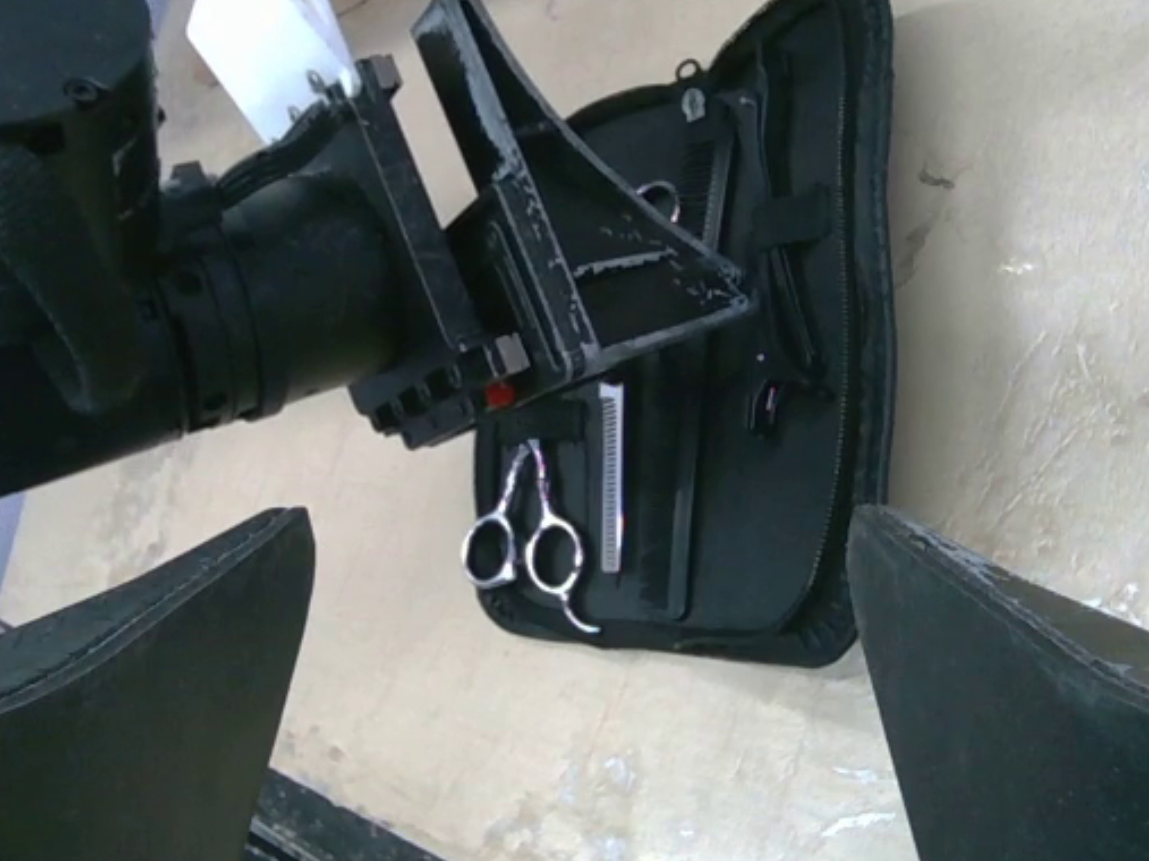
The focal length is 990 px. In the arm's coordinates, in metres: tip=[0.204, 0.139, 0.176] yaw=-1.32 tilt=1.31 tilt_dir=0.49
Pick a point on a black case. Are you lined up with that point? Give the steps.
Black case: pixel (771, 162)
Where the gripper would land if lowered straight down: (990, 640)
Gap right in the picture ≈ -0.028 m
Gap up in the picture ≈ 0.141 m
Picture right, in the arm's axes = (cos(yaw), sin(yaw)) = (cos(-1.32), sin(-1.32)) = (0.248, -0.969)
Picture up, in the arm's axes = (-sin(yaw), cos(yaw)) = (0.969, 0.248)
Move = gap right × picture right + gap up × picture up = -0.028 × (0.248, -0.969) + 0.141 × (0.969, 0.248) = (0.130, 0.062) m
Target = tip + move = (0.204, 0.139) + (0.130, 0.062) = (0.334, 0.201) m
Length of the move = √(0.130² + 0.062²) = 0.144 m
Lined up (within 0.02 m)? 0.144 ≥ 0.02, so no
